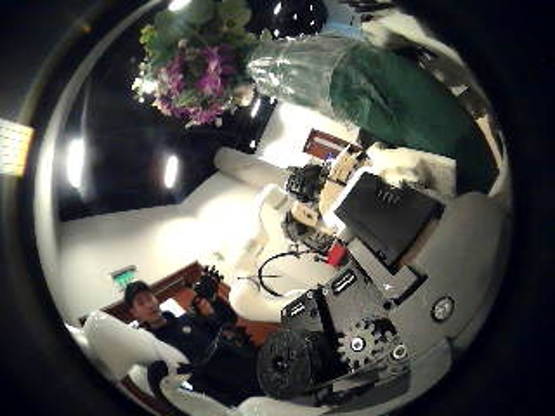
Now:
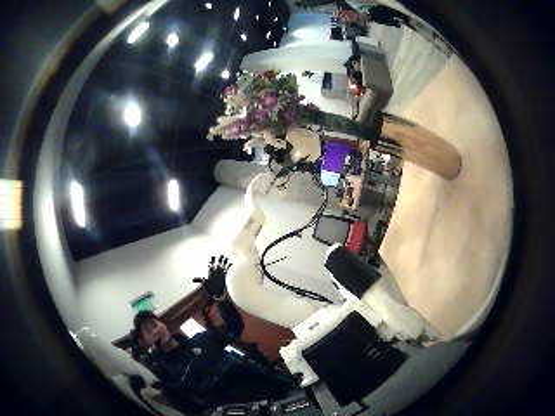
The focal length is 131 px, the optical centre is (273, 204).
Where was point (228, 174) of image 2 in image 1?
[228, 162]
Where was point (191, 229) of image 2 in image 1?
[182, 209]
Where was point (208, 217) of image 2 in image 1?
[201, 200]
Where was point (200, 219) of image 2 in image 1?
[192, 200]
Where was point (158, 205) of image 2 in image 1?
[153, 179]
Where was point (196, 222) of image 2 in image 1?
[188, 203]
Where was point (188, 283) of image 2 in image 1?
[172, 263]
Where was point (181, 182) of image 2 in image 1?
[180, 161]
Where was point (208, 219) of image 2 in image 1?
[201, 202]
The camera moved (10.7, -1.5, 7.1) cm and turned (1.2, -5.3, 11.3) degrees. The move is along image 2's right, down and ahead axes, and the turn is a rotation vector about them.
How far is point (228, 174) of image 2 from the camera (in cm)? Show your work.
Match in image 1: (228, 162)
Lens distortion: small
Without the rotation = (228, 162) rotated by (-1.2, 5.3, -11.3) degrees = (235, 174)
Shift in x = 235 - 228 = 7 px, too small to triangulate
Depth by eye ≈ 273.4 cm
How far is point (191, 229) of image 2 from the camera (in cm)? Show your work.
Match in image 1: (182, 209)
Lens distortion: too large to triangulate
Depth by eye ≈ 235.3 cm
